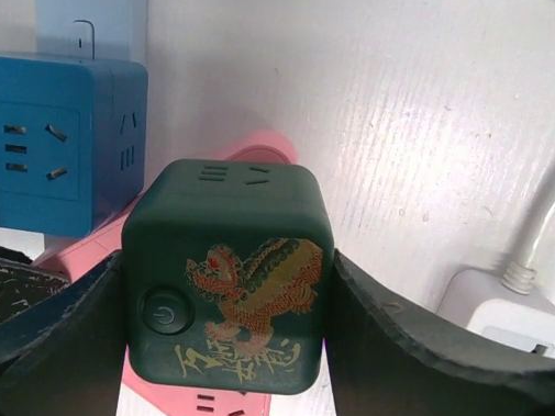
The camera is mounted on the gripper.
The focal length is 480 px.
[request] Give me the range from the camera to the spot at (x=518, y=62). [centimetres] Leave out the unit.
[reply] 22.6
[request] How far does the camera sit from the pale blue block @ (x=89, y=2), in centimetres? Leave out the unit.
[reply] 19.7
[request] Depth estimate for the spot at (x=99, y=378), please. [centimetres] Leave out the unit.
[reply] 9.9
[request] How far away does the spot at (x=154, y=373) sit from the point where this was shot, in centimetres? Leave out the unit.
[reply] 13.5
